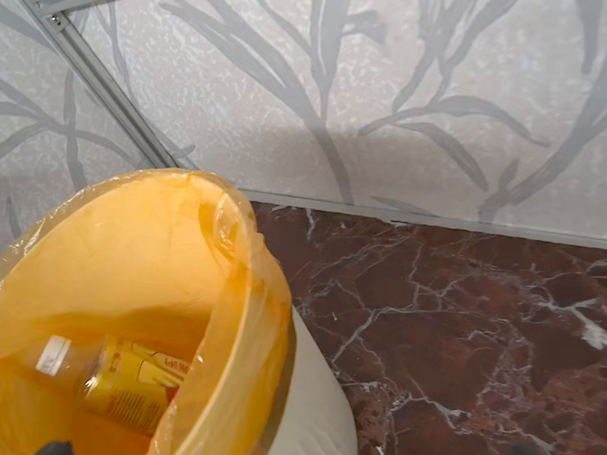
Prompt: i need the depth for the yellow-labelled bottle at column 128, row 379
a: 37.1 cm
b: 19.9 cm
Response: a

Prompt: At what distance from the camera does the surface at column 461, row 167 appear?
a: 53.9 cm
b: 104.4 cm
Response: a

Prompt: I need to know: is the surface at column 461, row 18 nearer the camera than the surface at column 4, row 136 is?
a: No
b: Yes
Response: b

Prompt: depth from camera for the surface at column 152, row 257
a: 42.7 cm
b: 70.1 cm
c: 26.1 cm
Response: a

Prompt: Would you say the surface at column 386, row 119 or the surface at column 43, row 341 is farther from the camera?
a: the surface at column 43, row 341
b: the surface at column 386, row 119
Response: b

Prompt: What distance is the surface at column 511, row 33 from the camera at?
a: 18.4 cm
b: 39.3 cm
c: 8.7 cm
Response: b

